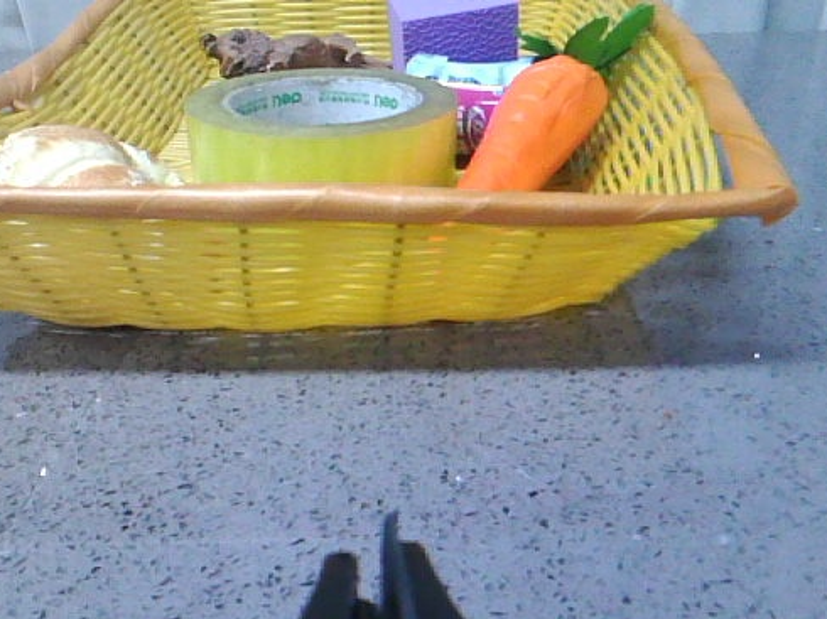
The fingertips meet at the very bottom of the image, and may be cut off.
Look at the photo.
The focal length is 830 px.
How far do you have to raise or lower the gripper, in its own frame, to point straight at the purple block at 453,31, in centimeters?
up by 9 cm
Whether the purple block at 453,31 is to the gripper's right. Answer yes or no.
yes
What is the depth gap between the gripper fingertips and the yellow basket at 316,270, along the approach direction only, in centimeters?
15 cm
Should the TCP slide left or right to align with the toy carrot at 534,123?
right
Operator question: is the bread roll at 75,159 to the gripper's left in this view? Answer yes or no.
yes
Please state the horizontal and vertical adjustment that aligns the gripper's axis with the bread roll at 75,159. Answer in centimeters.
left by 10 cm / up by 4 cm
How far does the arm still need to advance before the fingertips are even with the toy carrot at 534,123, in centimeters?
24 cm
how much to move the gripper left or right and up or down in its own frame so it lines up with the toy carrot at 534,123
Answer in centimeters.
right by 6 cm / up by 5 cm
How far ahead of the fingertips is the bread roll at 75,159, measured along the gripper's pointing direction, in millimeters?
194 mm
